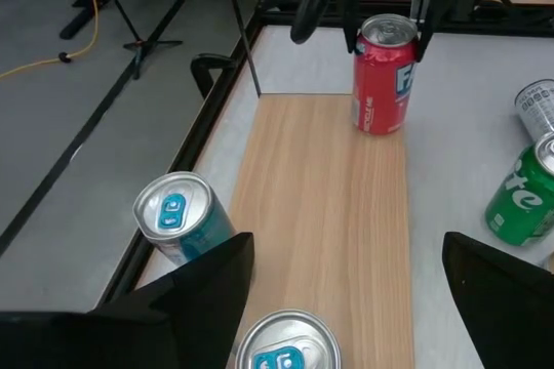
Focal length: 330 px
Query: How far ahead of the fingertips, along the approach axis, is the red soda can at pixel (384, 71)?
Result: Approx. 247 millimeters
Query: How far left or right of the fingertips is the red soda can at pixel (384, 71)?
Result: 57 millimeters right
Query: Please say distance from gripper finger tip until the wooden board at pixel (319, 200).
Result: Approx. 259 millimeters
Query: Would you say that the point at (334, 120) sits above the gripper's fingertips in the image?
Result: Yes
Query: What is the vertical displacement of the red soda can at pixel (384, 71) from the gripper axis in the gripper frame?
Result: 52 millimeters up
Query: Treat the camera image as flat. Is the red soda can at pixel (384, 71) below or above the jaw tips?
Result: Above
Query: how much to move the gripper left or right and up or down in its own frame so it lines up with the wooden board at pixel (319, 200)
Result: 6 millimeters left / 84 millimeters down
